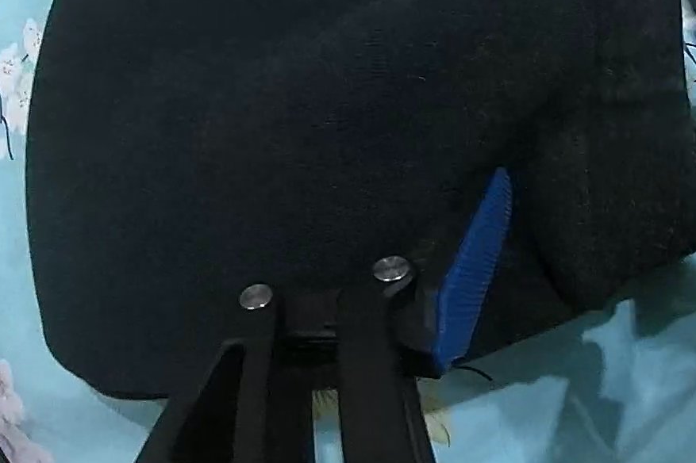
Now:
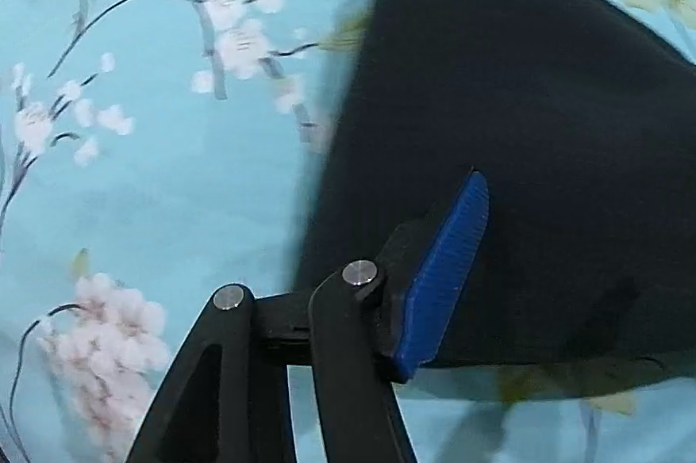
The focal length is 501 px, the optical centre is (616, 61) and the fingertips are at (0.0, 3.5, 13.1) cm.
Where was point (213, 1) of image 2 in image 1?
[1, 70]
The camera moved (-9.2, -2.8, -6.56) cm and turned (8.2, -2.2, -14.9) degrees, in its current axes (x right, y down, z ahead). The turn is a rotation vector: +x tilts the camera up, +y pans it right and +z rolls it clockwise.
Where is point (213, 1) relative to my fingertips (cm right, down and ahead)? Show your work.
In image 1: (1, 70)
Lens distortion: too large to triangulate
Estimated depth ≈ 16.1 cm
Right of the camera ≈ -17.2 cm
Down from the camera ≈ -2.6 cm
From the fingertips = (right, down, depth) - fingertips = (-17.2, -2.6, 16.1) - (0.0, 3.5, 13.1) = (-17.2, -6.1, 3.0) cm
Between the fingers? no
